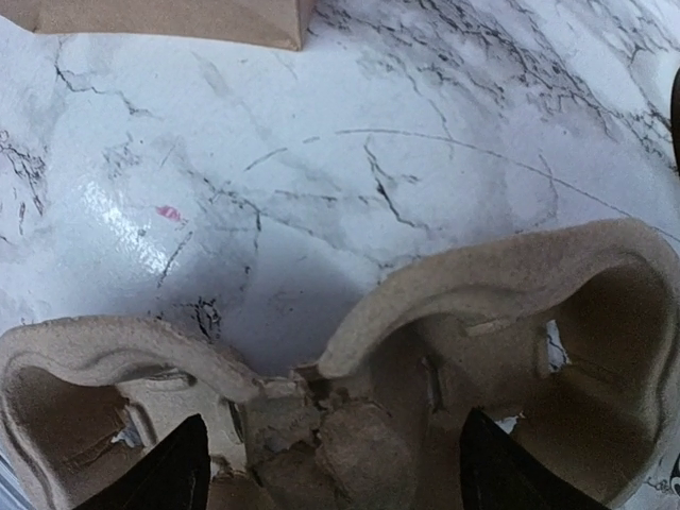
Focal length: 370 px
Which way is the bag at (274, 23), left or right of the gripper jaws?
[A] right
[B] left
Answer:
[B]
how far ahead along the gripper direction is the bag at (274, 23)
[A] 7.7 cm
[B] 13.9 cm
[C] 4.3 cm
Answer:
[C]
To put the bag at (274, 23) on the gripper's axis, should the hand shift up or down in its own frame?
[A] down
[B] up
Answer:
[B]
